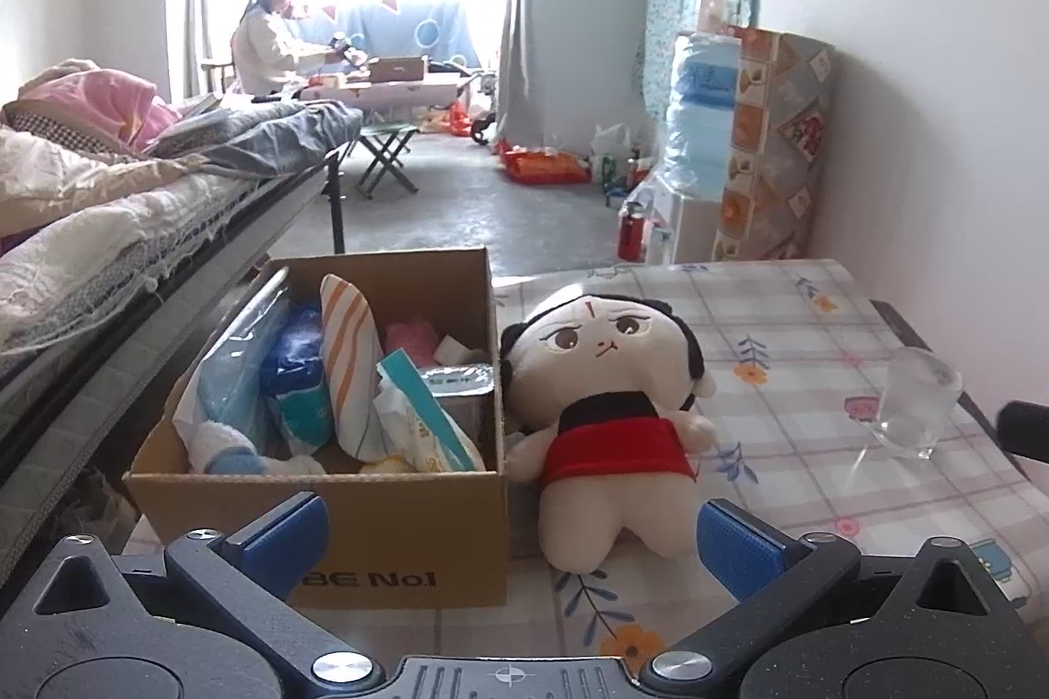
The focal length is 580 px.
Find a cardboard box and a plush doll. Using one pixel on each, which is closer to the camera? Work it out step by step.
Cardboard box: pixel (411, 540), depth ≈ 28.2 cm
Plush doll: pixel (602, 378), depth ≈ 36.2 cm
Compare the depths: 28.2 < 36.2
Closer: cardboard box
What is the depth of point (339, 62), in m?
2.619
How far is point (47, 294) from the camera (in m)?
0.457
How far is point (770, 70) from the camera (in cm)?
89.0
